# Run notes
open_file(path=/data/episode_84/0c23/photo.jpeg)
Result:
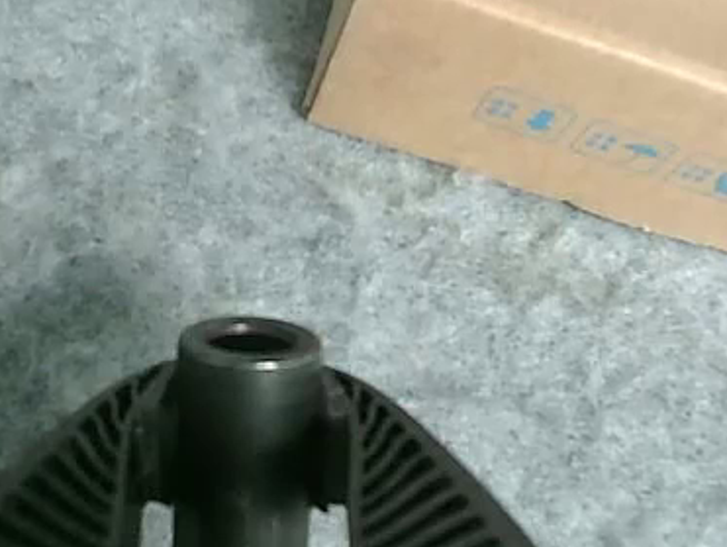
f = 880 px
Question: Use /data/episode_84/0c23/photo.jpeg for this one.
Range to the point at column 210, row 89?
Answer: 20.2 cm

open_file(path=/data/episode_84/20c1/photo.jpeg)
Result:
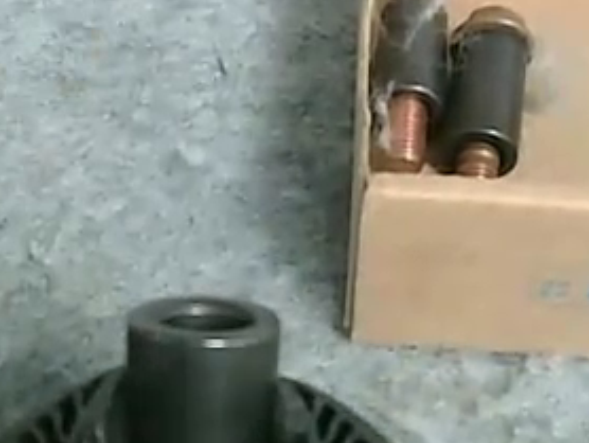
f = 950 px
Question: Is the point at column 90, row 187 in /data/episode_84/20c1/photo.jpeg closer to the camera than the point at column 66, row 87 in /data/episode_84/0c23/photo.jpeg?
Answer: no

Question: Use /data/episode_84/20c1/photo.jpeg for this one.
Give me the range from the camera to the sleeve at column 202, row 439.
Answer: 11.4 cm

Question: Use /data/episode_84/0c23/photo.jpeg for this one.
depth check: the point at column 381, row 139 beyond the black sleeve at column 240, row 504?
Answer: yes

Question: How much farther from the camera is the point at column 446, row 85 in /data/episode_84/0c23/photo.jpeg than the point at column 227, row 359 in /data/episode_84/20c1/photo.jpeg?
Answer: 7.3 cm

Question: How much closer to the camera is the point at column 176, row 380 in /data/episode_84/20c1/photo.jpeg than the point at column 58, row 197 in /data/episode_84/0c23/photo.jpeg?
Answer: 6.8 cm

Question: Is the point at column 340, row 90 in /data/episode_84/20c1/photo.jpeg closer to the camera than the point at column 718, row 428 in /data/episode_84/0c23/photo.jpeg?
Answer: no

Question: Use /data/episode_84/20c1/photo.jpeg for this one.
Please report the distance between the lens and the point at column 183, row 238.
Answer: 22.8 cm

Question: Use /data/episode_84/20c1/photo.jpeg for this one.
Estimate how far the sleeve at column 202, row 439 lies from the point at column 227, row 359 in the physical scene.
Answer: 1.0 cm

